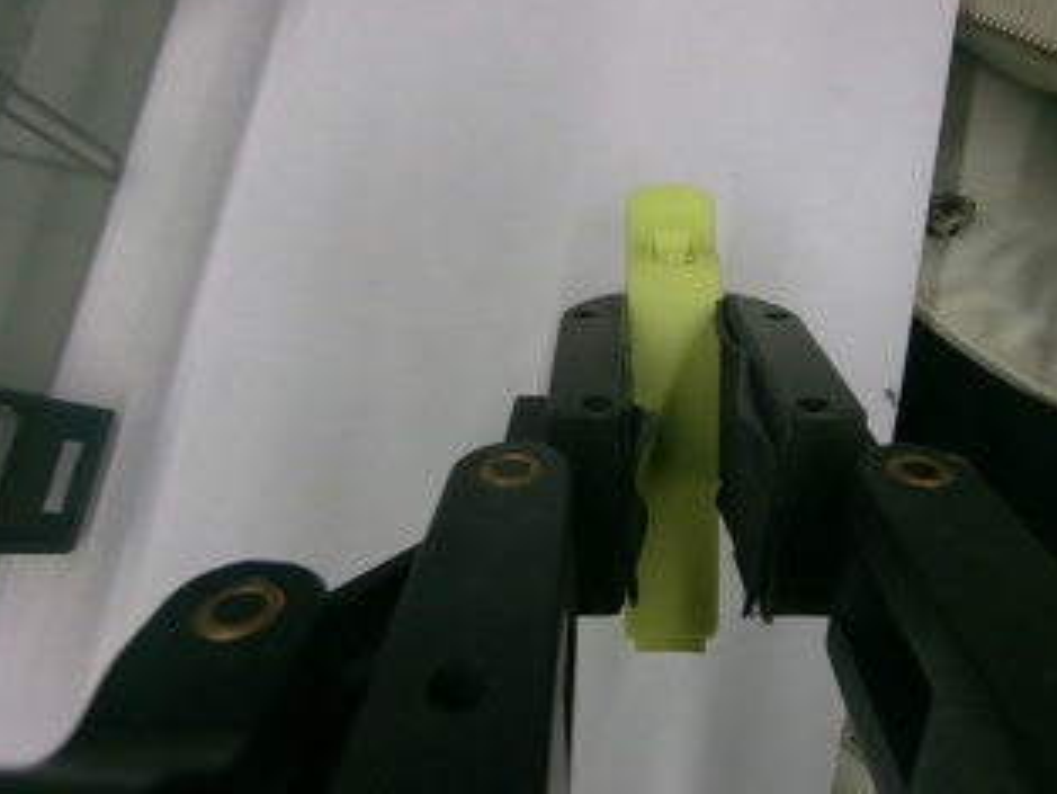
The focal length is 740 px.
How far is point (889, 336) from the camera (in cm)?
14.7
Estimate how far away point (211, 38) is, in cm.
15.1
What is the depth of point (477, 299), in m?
0.146
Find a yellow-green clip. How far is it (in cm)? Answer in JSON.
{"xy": [673, 322], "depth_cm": 9.5}
